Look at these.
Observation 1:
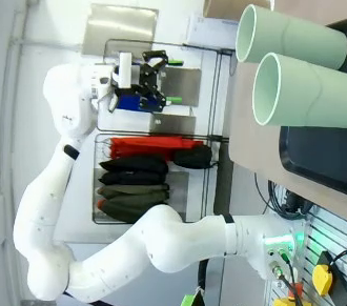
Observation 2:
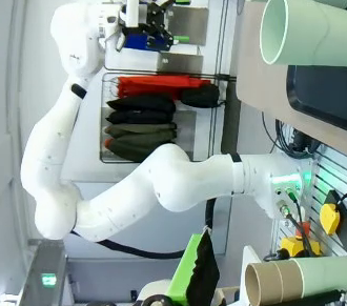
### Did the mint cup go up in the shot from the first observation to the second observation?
yes

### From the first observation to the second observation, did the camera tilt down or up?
down

